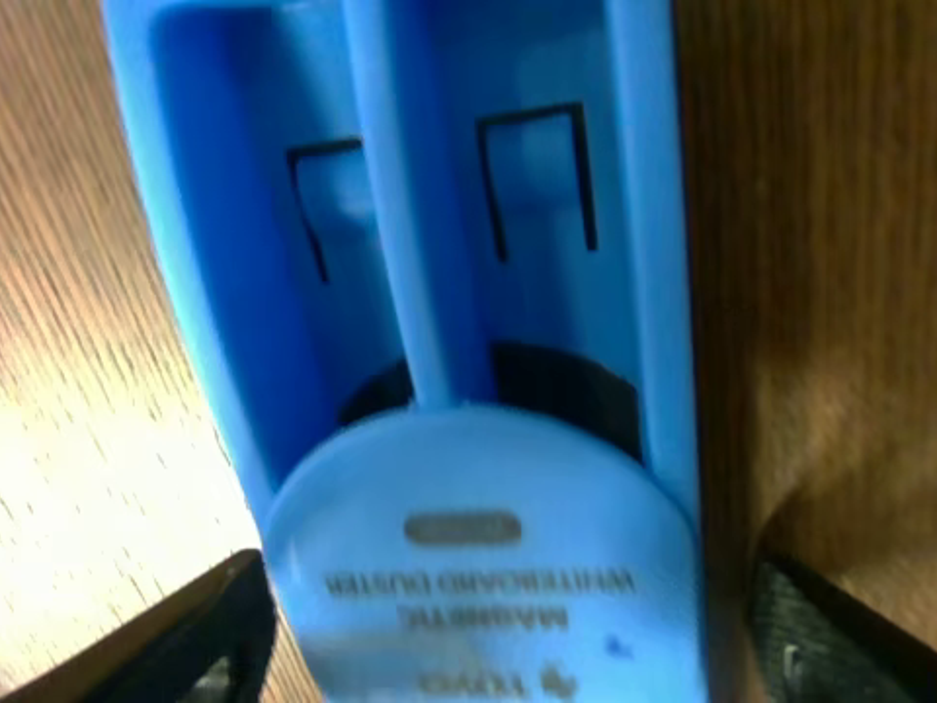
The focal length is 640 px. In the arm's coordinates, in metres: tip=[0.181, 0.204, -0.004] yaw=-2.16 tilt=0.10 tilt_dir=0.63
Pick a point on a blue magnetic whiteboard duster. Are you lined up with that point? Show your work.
Blue magnetic whiteboard duster: at (407, 157)
Where the gripper would land: (514, 581)
Gap right in the picture: about -0.009 m
Gap up in the picture: about 0.062 m
Picture right, in the arm's axes = (cos(yaw), sin(yaw)) = (cos(-2.16), sin(-2.16)) = (-0.556, -0.831)
Picture up, in the arm's axes = (-sin(yaw), cos(yaw)) = (0.831, -0.556)
Move = gap right * picture right + gap up * picture up = -0.009 * (-0.556, -0.831) + 0.062 * (0.831, -0.556) = (0.057, -0.027) m
Goal = tip + move = (0.181, 0.204) + (0.057, -0.027) = (0.238, 0.177) m
Distance to move = sqrt(0.057^2 + (-0.027)^2) = 0.063 m
Lined up (within 0.02 m)? 0.063 >= 0.02, so no
